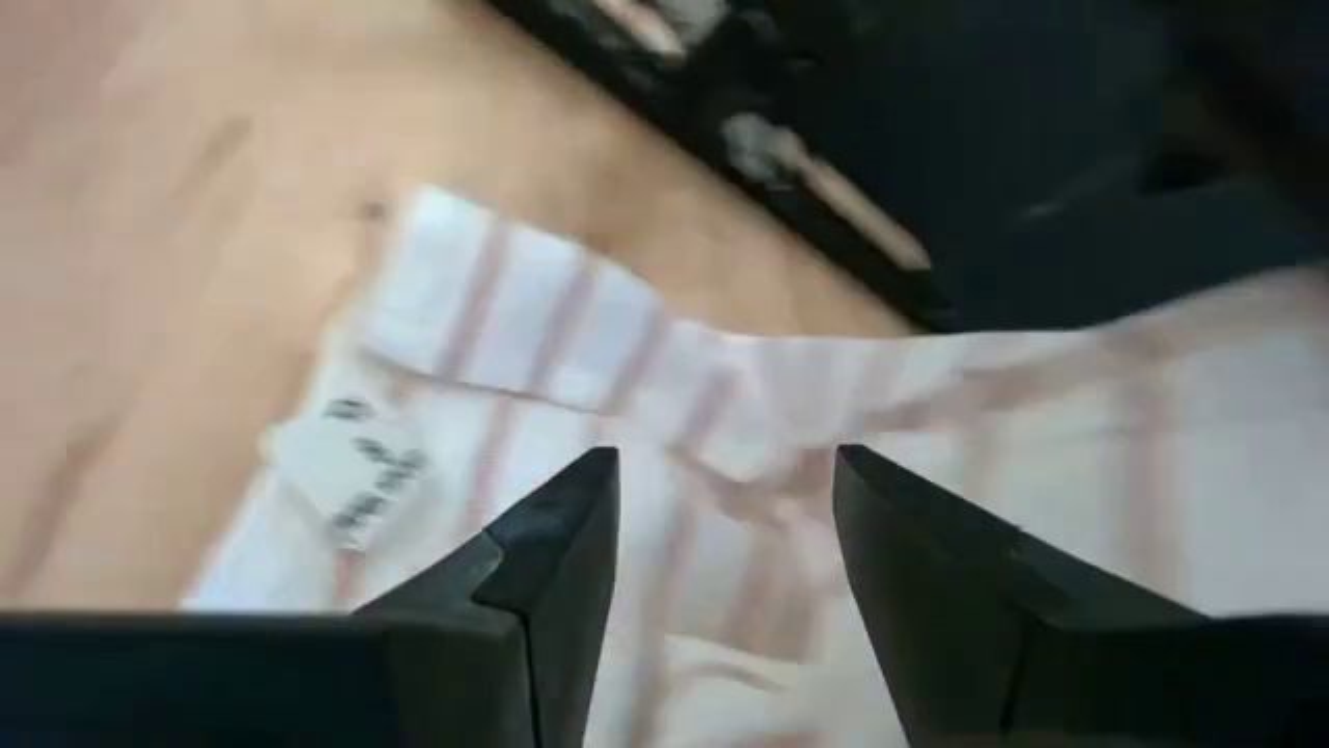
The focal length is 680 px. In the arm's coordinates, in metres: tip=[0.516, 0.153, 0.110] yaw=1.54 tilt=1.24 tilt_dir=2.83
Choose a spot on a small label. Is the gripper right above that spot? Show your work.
Small label: at (354, 468)
Spot straight below the gripper: (415, 691)
Error right in the picture ≈ -0.036 m
Error up in the picture ≈ 0.053 m
Picture right, in the arm's axes = (cos(yaw), sin(yaw)) = (cos(1.54), sin(1.54)) = (0.031, 1.000)
Picture up, in the arm's axes = (-sin(yaw), cos(yaw)) = (-1.000, 0.031)
Move = error right · picture right + error up · picture up = -0.036 · (0.031, 1.000) + 0.053 · (-1.000, 0.031) = (-0.054, -0.034) m
New position = tip + move = (0.516, 0.153) + (-0.054, -0.034) = (0.462, 0.119) m
Length of the move = √((-0.054)² + (-0.034)²) = 0.064 m
Lined up (within 0.02 m)? 0.064 ≥ 0.02, so no
